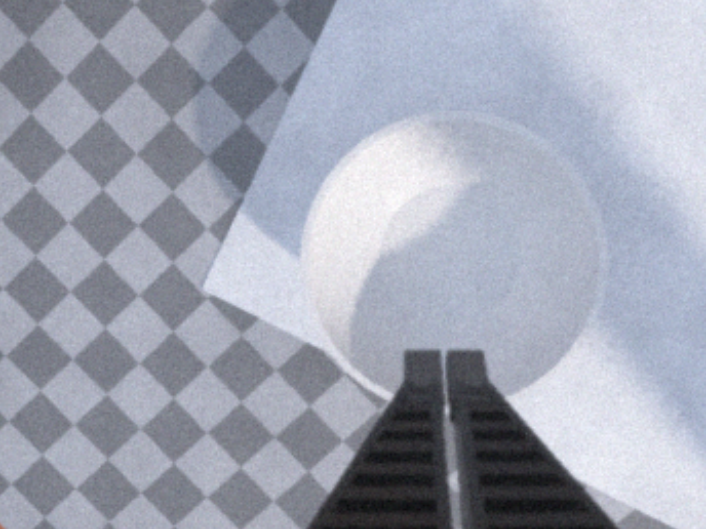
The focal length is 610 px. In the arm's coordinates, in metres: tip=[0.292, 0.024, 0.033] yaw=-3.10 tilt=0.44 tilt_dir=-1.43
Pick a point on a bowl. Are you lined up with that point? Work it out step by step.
Bowl: pixel (454, 253)
Going straight down, the gripper lands at: (439, 287)
Gap right in the picture ≈ 0.007 m
Gap up in the picture ≈ 0.014 m
Picture right, in the arm's axes = (cos(yaw), sin(yaw)) = (cos(-3.10), sin(-3.10)) = (-0.999, -0.042)
Picture up, in the arm's axes = (-sin(yaw), cos(yaw)) = (0.042, -0.999)
Move = gap right × picture right + gap up × picture up = 0.007 × (-0.999, -0.042) + 0.014 × (0.042, -0.999) = (-0.006, -0.014) m
New position = tip + move = (0.292, 0.024) + (-0.006, -0.014) = (0.286, 0.010) m
Length of the move = √((-0.006)² + (-0.014)²) = 0.015 m
Lined up (within 0.02 m)? 0.015 < 0.02, so yes
